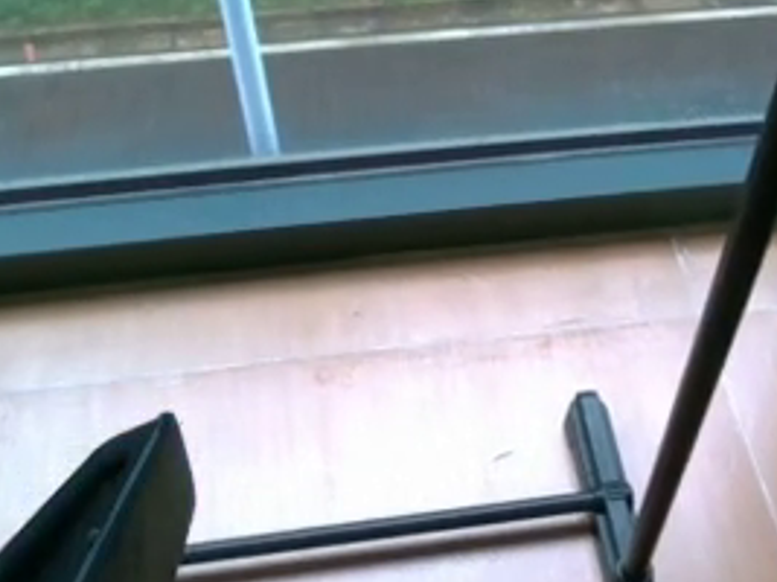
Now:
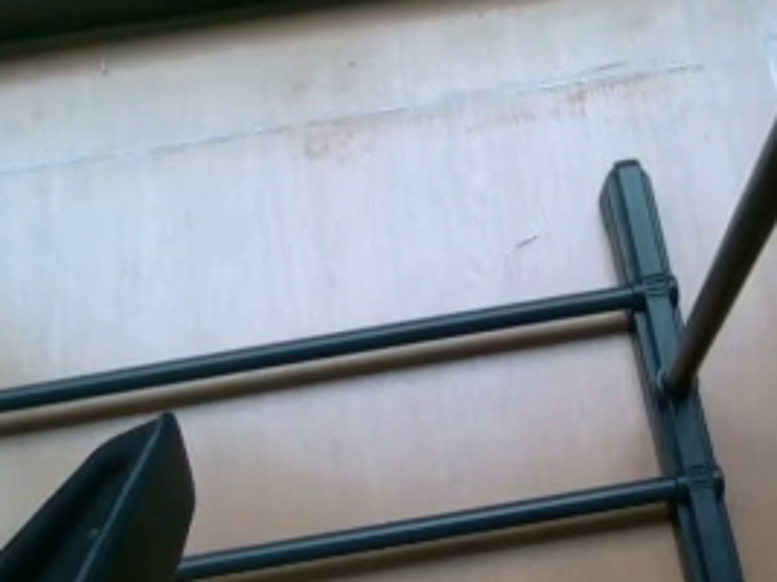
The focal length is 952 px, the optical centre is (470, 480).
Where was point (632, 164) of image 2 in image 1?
[591, 394]
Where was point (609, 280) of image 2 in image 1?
[573, 487]
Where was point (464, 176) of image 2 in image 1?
[449, 402]
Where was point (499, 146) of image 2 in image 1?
[479, 380]
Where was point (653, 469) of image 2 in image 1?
out of view
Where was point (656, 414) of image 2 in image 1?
out of view
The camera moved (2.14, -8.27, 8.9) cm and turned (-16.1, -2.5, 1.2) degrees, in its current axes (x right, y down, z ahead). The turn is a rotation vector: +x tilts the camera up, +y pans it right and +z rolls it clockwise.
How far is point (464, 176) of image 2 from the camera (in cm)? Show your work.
Match in image 1: (449, 402)
Lens distortion: small
Without the rotation = (449, 402) rotated by (16.1, 2.5, -1.2) degrees = (486, 119)
Shift in y = 119 - 176 = -57 px
Pixels from centre = 119 - 480 = -361 px
Depth = (focal length · move down - pixels from centre · move ahead) / shift = (952 · (-8.27) - (-361) · 8.9) / (-57) = (-7873.04 - (-3212.9)) / (-57) = -4660.14 / (-57) = 81.8 cm
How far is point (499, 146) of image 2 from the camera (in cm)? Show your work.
Match in image 1: (479, 380)
Lens distortion: small
Without the rotation = (479, 380) rotated by (16.1, 2.5, -1.2) degrees = (518, 92)
Shift in y = 92 - 146 = -54 px
Pixels from centre = 92 - 480 = -388 px
Depth = (focal length · move down - pixels from centre · move ahead) / shift = (952 · (-8.27) - (-388) · 8.9) / (-54) = (-7873.04 - (-3453.2)) / (-54) = -4419.84 / (-54) = 81.8 cm
